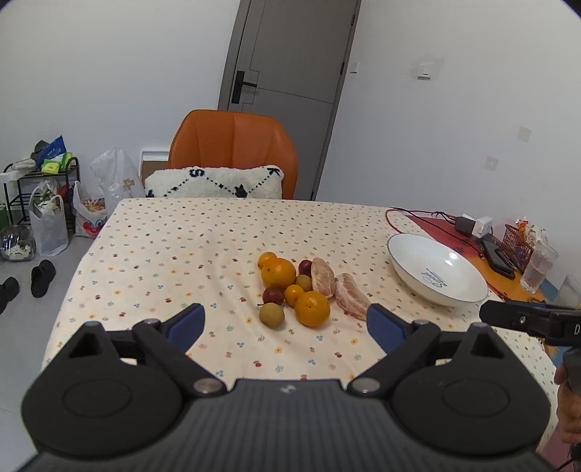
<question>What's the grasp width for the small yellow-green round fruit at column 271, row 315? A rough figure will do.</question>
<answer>3 cm</answer>
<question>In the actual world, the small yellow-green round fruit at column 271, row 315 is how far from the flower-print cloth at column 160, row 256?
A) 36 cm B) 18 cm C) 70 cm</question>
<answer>B)</answer>
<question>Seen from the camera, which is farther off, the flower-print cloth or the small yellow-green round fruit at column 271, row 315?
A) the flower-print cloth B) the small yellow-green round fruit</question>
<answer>A)</answer>
